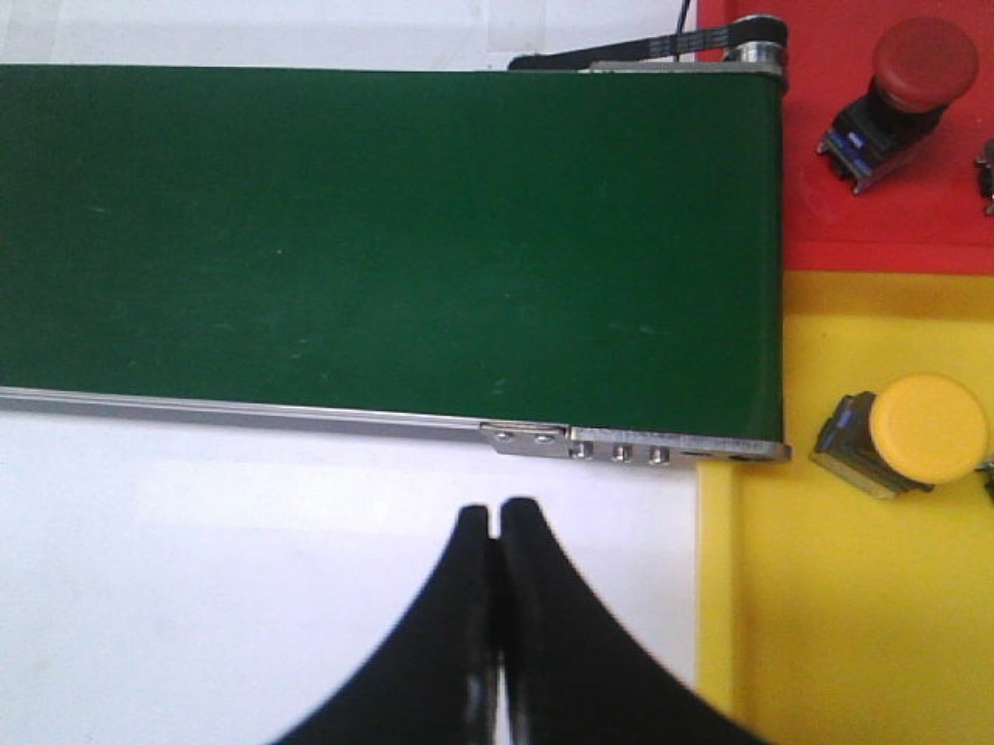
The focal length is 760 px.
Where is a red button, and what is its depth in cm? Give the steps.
Pixel: (926, 62)
Edges: (878, 86), (969, 40)
Size in the image = sqrt((969 - 878)**2 + (86 - 40)**2) = 102 px
Actual size ~ 3.7 cm
Distance = focal length * actual size / size in the image = 760 * 3.7 / 102 = 27.6 cm
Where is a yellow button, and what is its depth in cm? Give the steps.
Pixel: (929, 433)
Edges: (929, 374), (929, 483)
Size in the image = 483 - 374 = 109 px
Actual size ~ 3.7 cm
Distance = focal length * actual size / size in the image = 760 * 3.7 / 109 = 25.8 cm
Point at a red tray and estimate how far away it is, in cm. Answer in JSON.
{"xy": [920, 221], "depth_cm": 35.8}
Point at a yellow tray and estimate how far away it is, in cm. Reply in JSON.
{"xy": [847, 601], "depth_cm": 32.0}
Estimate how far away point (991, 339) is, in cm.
34.2
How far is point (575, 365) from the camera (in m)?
0.289
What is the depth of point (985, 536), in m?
0.321
